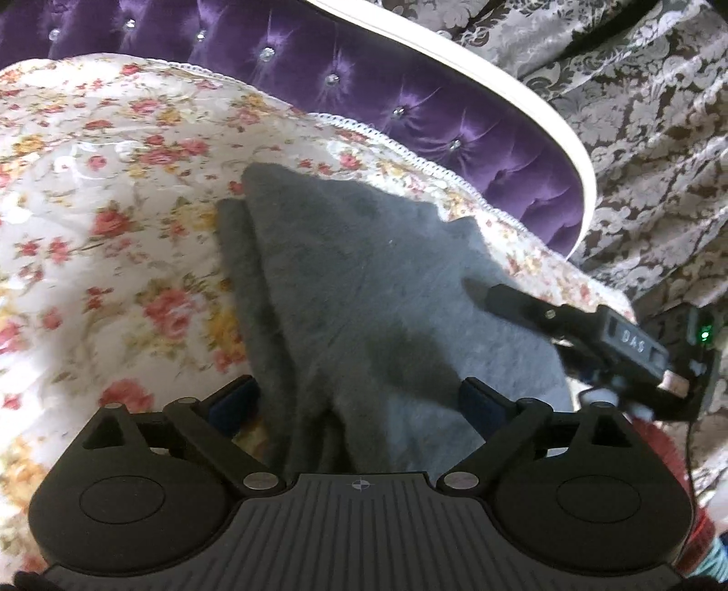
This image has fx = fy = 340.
Input: Need depth of point (x=310, y=404) from the camera. Use centimeters.
Output: It's 12.5 cm away.
Input: What depth does the camera see point (x=203, y=412) at? Use centimeters.
Output: Maybe 9.2 cm.
Input: Compute the depth of point (x=455, y=515) in camera coordinates. Use centimeters.
Output: About 5.1 cm from the camera.
Input: Which has the larger depth value, point (x=105, y=425) or point (x=248, y=140)?
Output: Point (x=248, y=140), it's more distant.
Input: Kindly provide the distance between point (x=248, y=140) and point (x=105, y=425). Use centimeters.
Output: roughly 23.9 cm
